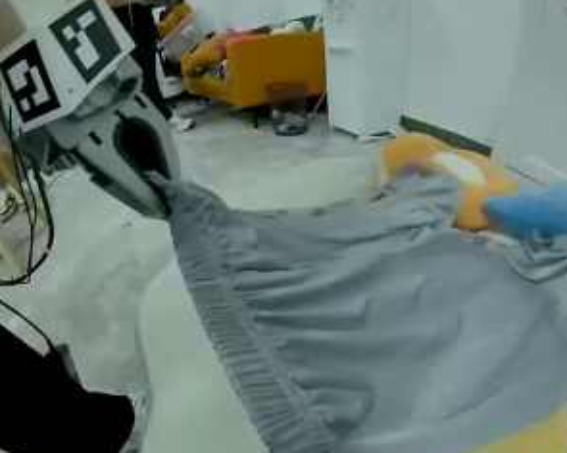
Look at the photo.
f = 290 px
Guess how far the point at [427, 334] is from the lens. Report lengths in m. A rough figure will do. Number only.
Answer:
0.2
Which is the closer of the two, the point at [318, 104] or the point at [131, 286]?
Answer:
point at [131, 286]
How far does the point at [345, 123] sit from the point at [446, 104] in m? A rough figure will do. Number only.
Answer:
0.5
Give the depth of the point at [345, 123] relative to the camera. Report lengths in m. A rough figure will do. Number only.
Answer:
1.6
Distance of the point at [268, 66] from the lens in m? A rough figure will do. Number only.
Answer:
1.7
